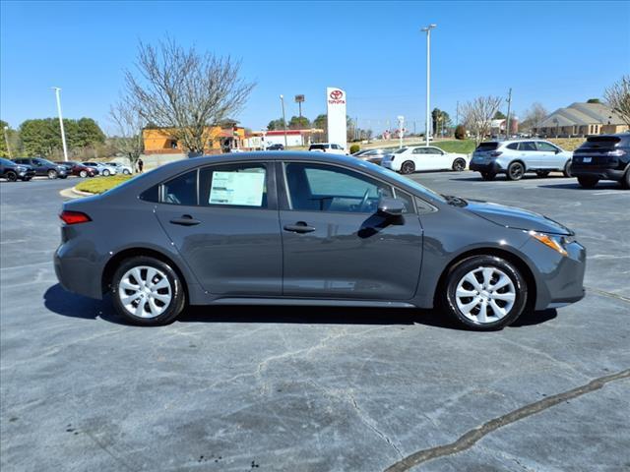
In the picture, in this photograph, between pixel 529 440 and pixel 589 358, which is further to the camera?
pixel 589 358

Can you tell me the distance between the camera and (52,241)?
8844mm

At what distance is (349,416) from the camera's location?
2.76 metres

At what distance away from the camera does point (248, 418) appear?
2.78 meters

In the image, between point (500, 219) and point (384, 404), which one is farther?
point (500, 219)

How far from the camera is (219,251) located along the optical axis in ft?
13.2

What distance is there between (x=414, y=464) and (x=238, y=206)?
2522mm

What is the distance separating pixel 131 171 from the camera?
1697 inches

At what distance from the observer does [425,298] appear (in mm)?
3936

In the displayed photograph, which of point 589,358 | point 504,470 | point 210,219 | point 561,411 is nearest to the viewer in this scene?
point 504,470

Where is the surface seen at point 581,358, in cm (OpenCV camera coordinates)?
(195, 90, 342)

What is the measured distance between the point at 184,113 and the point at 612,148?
1509 centimetres

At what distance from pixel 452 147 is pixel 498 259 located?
51.6 m

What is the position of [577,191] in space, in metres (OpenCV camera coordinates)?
(7.81, -1.33, 13.95)

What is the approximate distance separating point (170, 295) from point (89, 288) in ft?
2.53

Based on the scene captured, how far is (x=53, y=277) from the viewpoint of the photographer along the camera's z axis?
20.3ft

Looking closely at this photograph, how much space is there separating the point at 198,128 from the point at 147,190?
51.5 ft

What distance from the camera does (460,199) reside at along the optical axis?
447cm

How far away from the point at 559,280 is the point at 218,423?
2.91 meters

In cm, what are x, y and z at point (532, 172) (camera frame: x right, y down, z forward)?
(895, -262, 1931)

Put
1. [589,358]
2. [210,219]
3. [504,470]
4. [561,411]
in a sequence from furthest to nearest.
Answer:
[210,219] → [589,358] → [561,411] → [504,470]

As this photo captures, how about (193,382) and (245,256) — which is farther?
(245,256)

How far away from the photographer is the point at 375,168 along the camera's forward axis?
165 inches
